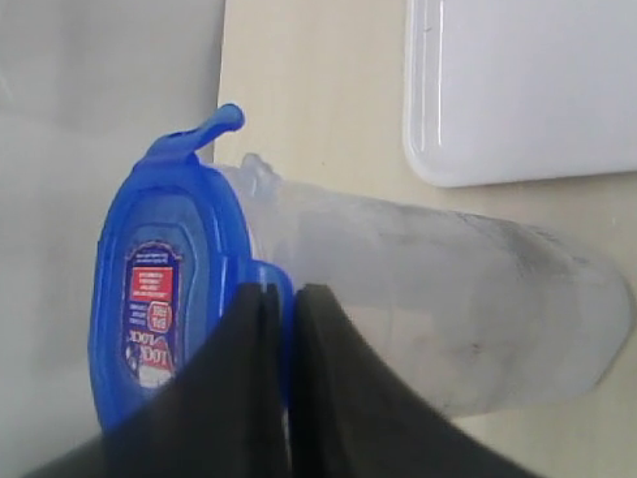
what depth is the blue lid @ (x=159, y=285) at
Report lengths in centimeters. Reply in plain English. The range from the camera to the blue lid @ (x=159, y=285) is 16.3 centimetres.
Tell me the distance from the viewpoint to pixel (x=490, y=318). Report lengths in centimeters. Reply in plain English. The camera depth at pixel (x=490, y=318) is 20.5 centimetres.
How far back from the lens is pixel (x=519, y=7)? Report lengths in centimeters. Reply in plain English. The picture puts pixel (x=519, y=7) at a depth of 29.2 centimetres.
How much is the distance from pixel (x=291, y=244) to the blue lid @ (x=159, y=285)? Report lengths in centimeters. Reply in plain English. As the crow flies, pixel (x=291, y=244) to the blue lid @ (x=159, y=285) is 3.7 centimetres.
Is pixel (x=632, y=123) or is pixel (x=291, y=244) the farther one from the camera? Reply in plain English. Of pixel (x=632, y=123) and pixel (x=291, y=244), the more remote from the camera is pixel (x=632, y=123).
